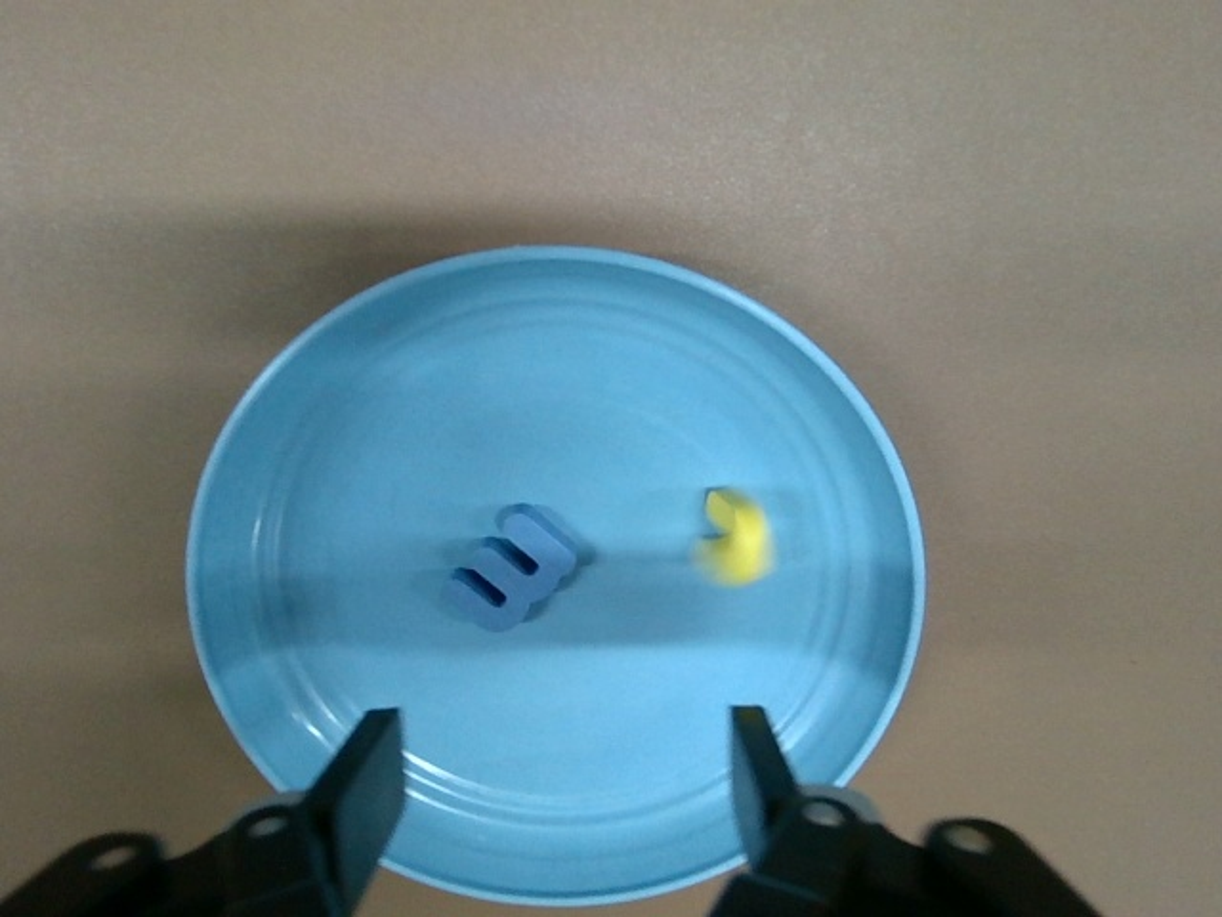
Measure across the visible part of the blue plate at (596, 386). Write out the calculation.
Physical span: about 19.2 cm
Edges: (269, 366), (845, 779)
Span in the image = sqrt((845 - 269)^2 + (779 - 366)^2) = 709 px
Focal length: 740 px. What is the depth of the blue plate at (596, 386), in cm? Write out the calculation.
Distance = focal length * physical span / span in the image = 740 * 19.2 / 709 = 20.0 cm
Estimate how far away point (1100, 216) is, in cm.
19.2
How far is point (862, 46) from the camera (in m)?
0.179
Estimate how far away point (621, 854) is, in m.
0.232
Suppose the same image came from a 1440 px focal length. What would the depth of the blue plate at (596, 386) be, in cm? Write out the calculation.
Distance = focal length * physical span / span in the image = 1440 * 19.2 / 709 = 39.0 cm
